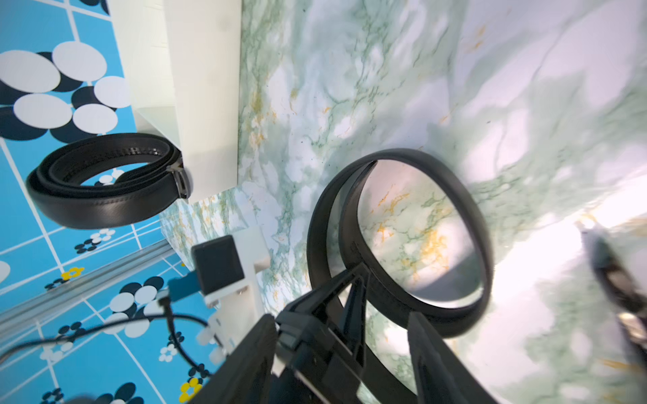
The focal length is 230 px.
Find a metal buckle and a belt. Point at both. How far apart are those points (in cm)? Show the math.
Metal buckle: pixel (176, 169), depth ≈ 25.6 cm
Belt: pixel (387, 296), depth ≈ 22.1 cm
Difference across the image ≈ 26.1 cm
Depth difference = 25.6 − 22.1 = 3.5 cm
Total distance = √(difference across the image² + depth difference²) = √(26.1² + 3.5²) = 26.3 cm
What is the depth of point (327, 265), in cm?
27.3
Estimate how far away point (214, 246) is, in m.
0.15
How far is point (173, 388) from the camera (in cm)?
58.7
